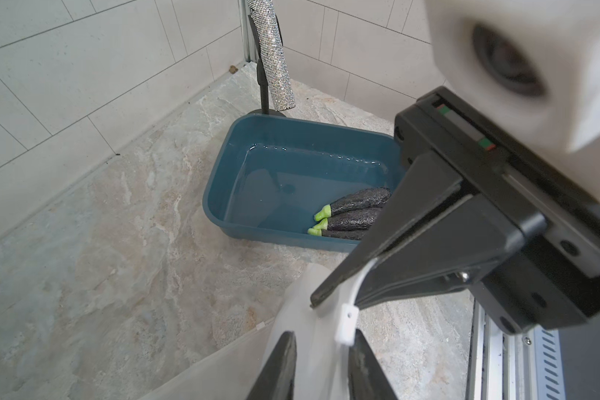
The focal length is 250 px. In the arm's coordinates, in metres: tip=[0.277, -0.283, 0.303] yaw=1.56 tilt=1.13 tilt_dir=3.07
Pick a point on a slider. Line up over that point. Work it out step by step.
Slider: at (345, 316)
Where the gripper would land: (324, 337)
Error right in the image ≈ 0.007 m
Error up in the image ≈ 0.004 m
Image right, in the arm's axes = (cos(yaw), sin(yaw)) = (cos(1.56), sin(1.56)) = (0.011, 1.000)
Image up, in the arm's axes = (-sin(yaw), cos(yaw)) = (-1.000, 0.011)
Move = error right × image right + error up × image up = 0.007 × (0.011, 1.000) + 0.004 × (-1.000, 0.011) = (-0.004, 0.007) m
Target = tip + move = (0.277, -0.283) + (-0.004, 0.007) = (0.273, -0.276) m
Distance to move = √((-0.004)² + 0.007²) = 0.008 m
Lined up before the move (within 0.02 m)? 0.008 < 0.02, so yes
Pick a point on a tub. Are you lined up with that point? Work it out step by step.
Tub: at (225, 179)
Where the gripper would land: (324, 337)
Error right in the image ≈ -0.147 m
Error up in the image ≈ 0.276 m
Image right, in the arm's axes = (cos(yaw), sin(yaw)) = (cos(1.56), sin(1.56)) = (0.011, 1.000)
Image up, in the arm's axes = (-sin(yaw), cos(yaw)) = (-1.000, 0.011)
Move = error right × image right + error up × image up = -0.147 × (0.011, 1.000) + 0.276 × (-1.000, 0.011) = (-0.278, -0.144) m
Target = tip + move = (0.277, -0.283) + (-0.278, -0.144) = (-0.001, -0.427) m
Distance to move = √((-0.278)² + (-0.144)²) = 0.313 m
Lined up (within 0.02 m)? 0.313 ≥ 0.02, so no
